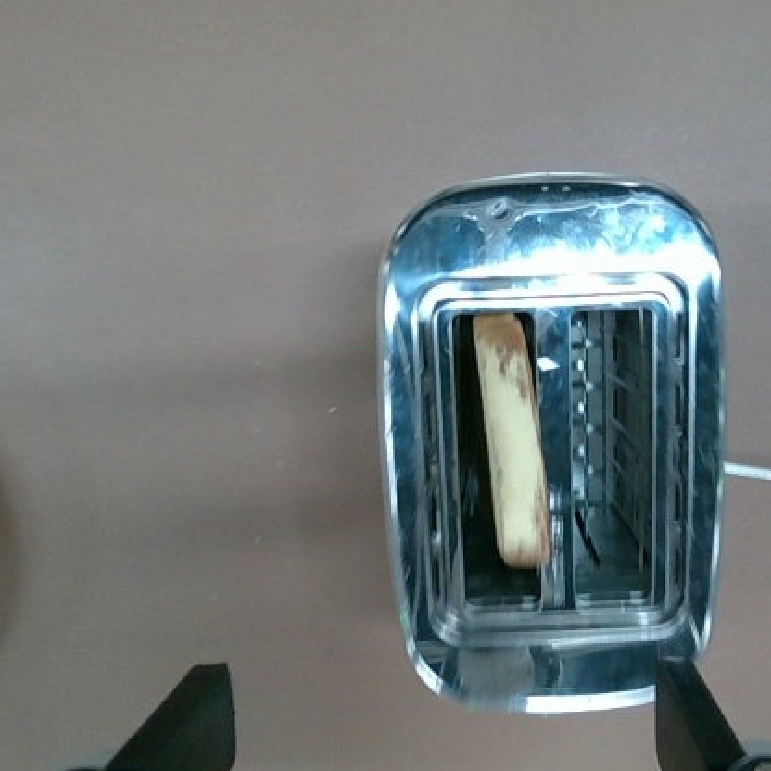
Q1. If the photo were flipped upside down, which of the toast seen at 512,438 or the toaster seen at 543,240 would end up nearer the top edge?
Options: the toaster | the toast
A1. the toast

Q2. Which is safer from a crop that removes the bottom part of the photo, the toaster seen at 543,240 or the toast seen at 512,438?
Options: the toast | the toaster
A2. the toaster

